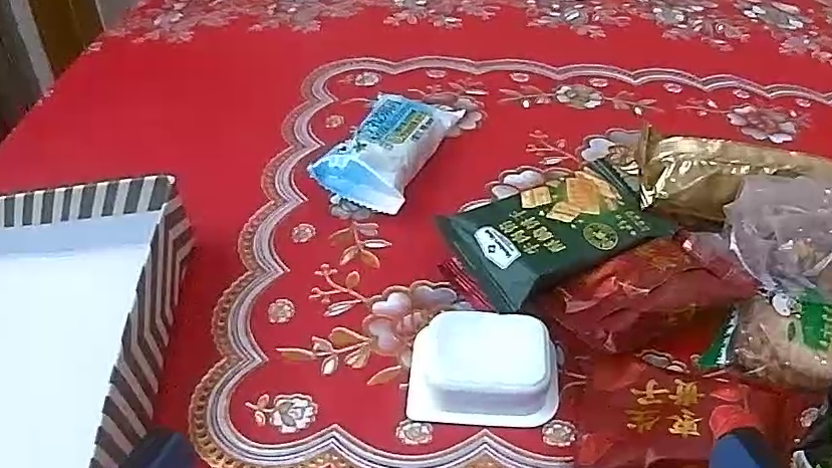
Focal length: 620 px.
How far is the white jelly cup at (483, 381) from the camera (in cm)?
21.6
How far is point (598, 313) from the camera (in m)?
0.22
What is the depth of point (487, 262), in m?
0.23
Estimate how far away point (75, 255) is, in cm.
25.1
